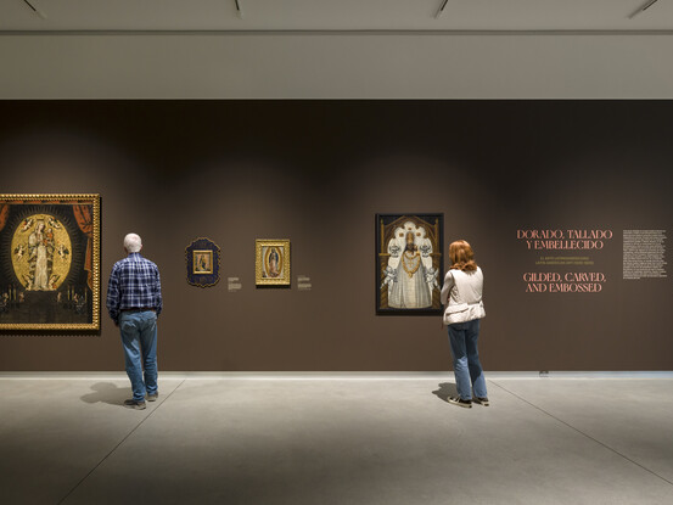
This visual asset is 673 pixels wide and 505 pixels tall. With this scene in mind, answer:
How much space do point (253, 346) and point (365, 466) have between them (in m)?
2.73

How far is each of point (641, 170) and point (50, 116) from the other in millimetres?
8188

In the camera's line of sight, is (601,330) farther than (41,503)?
Yes

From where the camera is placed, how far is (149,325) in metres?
4.27

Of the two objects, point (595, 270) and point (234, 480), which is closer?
point (234, 480)

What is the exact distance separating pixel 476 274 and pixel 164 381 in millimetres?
4134

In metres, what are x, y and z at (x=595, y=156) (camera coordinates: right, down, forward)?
(3.60, -1.33, 5.50)

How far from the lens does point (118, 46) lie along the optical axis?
540 cm

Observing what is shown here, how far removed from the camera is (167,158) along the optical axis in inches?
213

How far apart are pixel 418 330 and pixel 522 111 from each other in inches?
133

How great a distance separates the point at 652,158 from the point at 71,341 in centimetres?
835

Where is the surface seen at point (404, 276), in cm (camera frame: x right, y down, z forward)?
(93, 33, 540)

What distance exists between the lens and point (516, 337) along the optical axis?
17.8 feet

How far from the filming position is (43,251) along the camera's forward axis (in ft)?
17.3

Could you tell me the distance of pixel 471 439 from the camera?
11.3ft

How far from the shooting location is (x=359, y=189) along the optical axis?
5452 mm

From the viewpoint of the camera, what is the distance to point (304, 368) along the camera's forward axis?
537cm

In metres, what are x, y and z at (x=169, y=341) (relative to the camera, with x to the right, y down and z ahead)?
(-2.26, 1.20, 5.31)

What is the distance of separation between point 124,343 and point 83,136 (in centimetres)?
307

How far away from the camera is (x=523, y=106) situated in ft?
18.1
